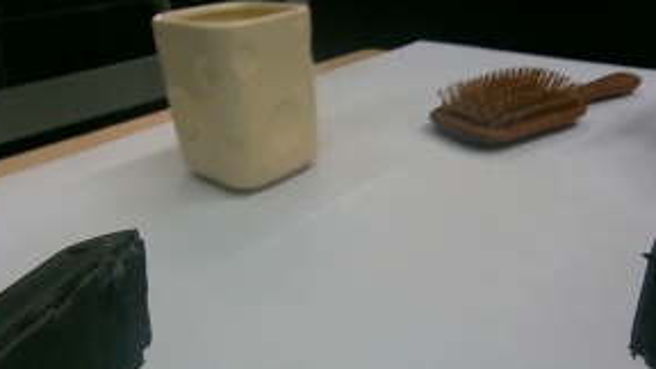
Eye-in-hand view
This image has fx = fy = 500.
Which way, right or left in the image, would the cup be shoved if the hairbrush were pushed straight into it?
left

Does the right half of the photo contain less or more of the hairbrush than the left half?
more

